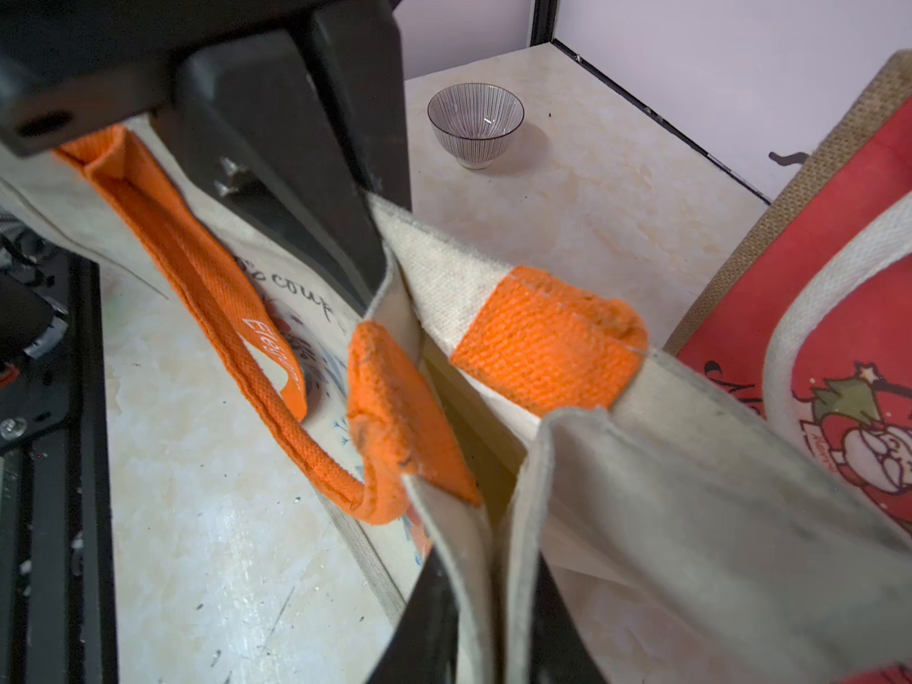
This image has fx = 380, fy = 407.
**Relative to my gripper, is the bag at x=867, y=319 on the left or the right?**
Right.

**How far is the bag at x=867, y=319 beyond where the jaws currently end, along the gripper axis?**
About 11.2 cm.

